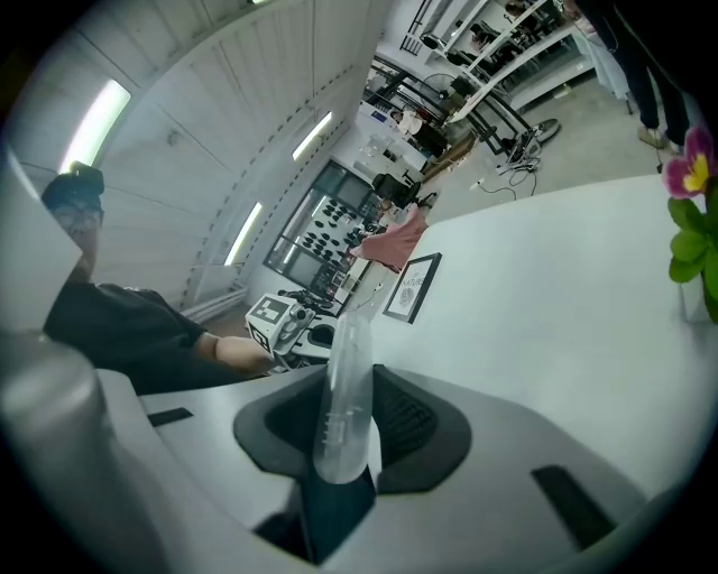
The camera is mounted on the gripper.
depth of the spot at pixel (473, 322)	0.26 metres
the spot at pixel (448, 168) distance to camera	2.99 metres
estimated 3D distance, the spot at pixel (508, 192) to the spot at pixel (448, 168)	2.40 metres
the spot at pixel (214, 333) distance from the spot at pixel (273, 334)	3.70 metres
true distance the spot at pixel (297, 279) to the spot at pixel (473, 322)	4.53 metres
